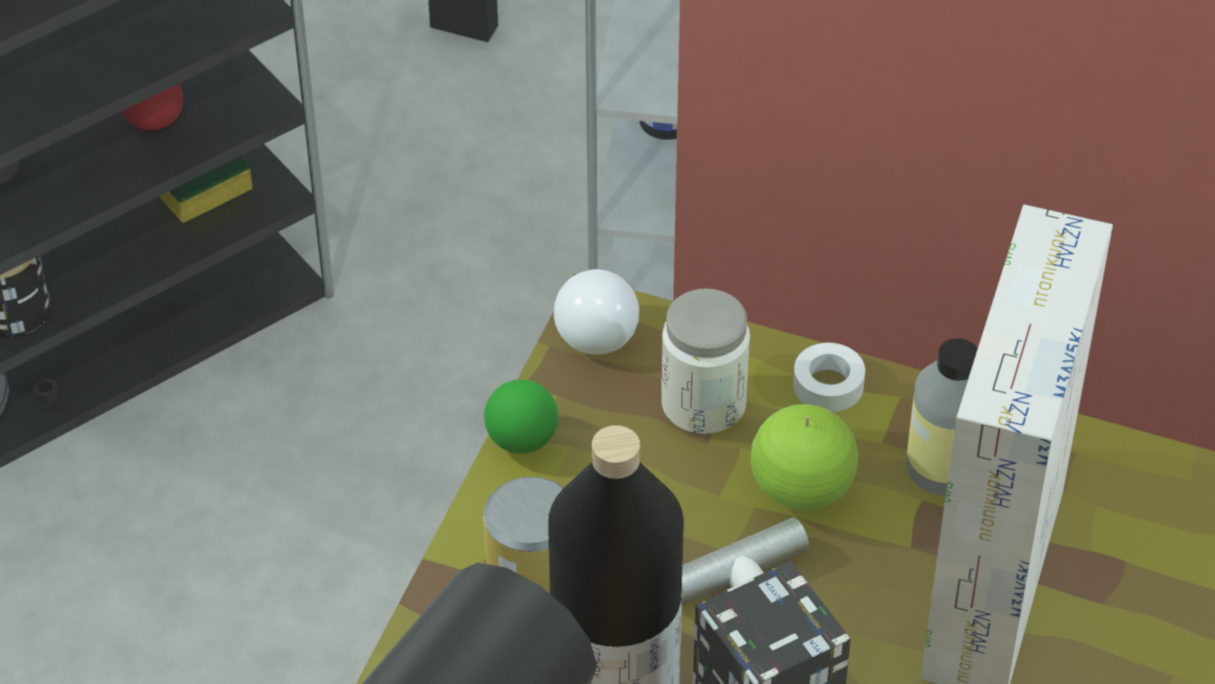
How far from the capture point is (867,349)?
2678 millimetres

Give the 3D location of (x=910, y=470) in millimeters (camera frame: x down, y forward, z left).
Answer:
(98, 2165, -230)

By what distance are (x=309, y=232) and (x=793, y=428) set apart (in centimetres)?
159.9

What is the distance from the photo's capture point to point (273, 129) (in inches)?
129.36

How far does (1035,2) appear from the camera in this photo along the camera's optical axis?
230.3 centimetres

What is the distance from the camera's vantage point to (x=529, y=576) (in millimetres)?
1998

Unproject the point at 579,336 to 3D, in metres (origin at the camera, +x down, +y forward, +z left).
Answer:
(-0.004, 2.214, 0.022)

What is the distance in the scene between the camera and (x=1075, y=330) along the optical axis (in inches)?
73.94

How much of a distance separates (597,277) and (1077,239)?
17.07 inches

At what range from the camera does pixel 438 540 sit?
2.131 meters

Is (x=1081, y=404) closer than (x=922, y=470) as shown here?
No

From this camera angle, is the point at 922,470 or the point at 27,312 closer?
the point at 922,470

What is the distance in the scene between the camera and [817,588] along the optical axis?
2.101m

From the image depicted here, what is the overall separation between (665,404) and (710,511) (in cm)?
9.9

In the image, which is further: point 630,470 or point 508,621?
point 630,470

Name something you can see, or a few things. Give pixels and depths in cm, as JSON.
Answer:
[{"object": "box", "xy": [1014, 447], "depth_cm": 183.3}, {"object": "ball", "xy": [596, 312], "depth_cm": 220.5}]

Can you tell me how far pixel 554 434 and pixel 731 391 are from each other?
0.467 ft

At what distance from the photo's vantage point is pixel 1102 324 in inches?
99.98
